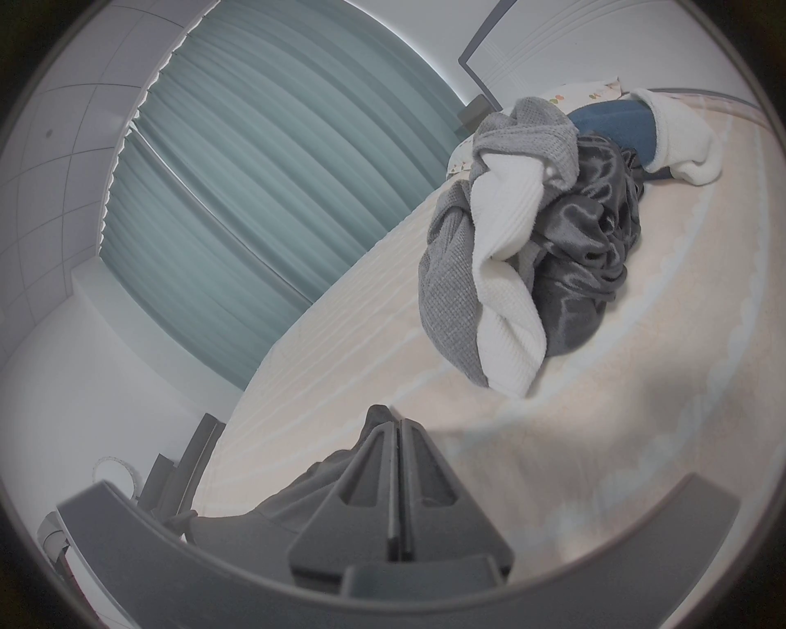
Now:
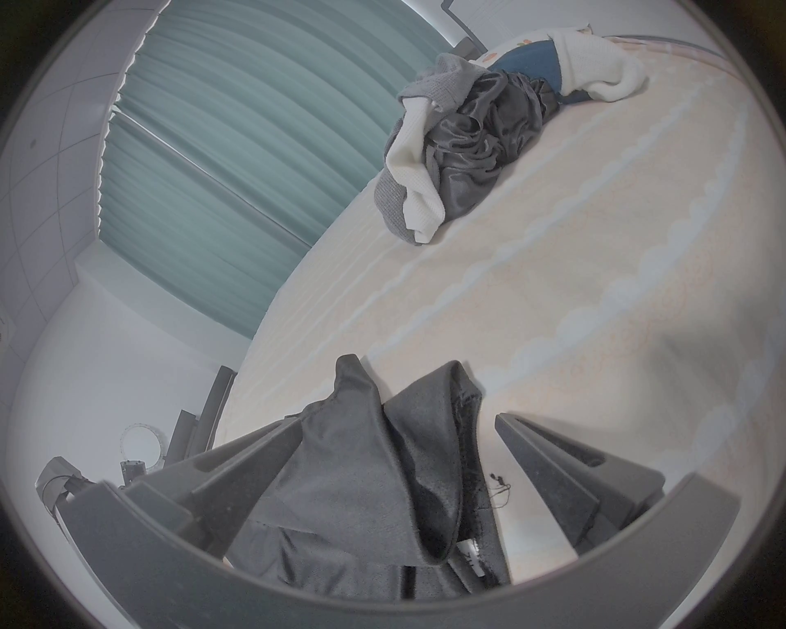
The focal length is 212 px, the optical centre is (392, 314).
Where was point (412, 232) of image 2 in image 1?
[486, 377]
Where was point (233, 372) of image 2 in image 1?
[219, 423]
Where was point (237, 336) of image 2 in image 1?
[227, 384]
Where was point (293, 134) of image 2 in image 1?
[304, 186]
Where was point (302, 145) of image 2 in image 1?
[312, 198]
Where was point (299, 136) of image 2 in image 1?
[310, 188]
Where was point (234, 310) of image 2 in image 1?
[226, 357]
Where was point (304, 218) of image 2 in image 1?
[308, 273]
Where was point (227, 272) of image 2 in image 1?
[223, 317]
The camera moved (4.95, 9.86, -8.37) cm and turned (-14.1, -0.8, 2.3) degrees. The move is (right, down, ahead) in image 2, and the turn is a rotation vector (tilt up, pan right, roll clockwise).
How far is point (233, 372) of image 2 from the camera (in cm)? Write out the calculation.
In image 1: (219, 423)
Lens distortion: too large to triangulate
Estimated depth ≈ 205.1 cm
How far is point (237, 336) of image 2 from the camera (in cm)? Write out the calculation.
In image 1: (227, 384)
Lens distortion: too large to triangulate
Estimated depth ≈ 229.4 cm
